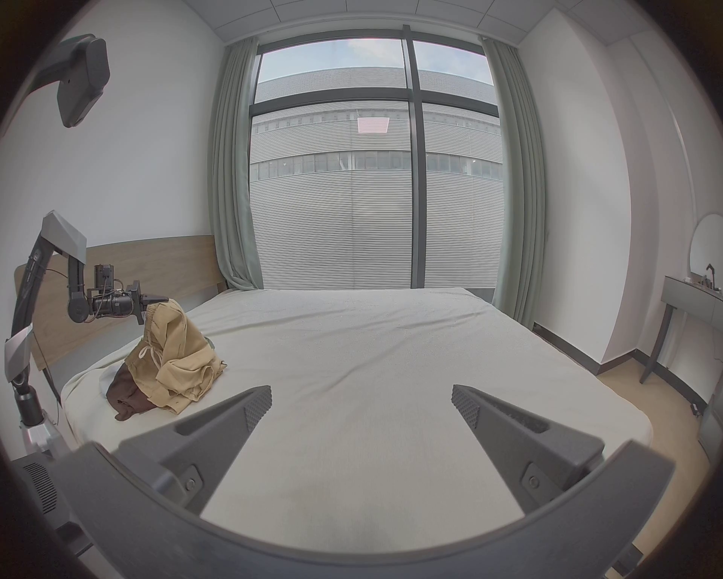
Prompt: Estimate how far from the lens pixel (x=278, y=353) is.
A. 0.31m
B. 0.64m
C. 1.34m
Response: B. 0.64m

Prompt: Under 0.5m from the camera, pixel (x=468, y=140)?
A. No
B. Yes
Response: A. No

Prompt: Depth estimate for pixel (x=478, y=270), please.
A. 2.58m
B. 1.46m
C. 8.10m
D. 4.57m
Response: B. 1.46m

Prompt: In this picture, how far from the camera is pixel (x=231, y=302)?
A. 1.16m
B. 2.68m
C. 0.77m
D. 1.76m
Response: A. 1.16m

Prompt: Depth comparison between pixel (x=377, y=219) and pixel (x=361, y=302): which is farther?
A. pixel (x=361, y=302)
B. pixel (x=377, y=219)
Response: B. pixel (x=377, y=219)

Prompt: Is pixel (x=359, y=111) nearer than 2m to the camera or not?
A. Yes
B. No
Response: A. Yes

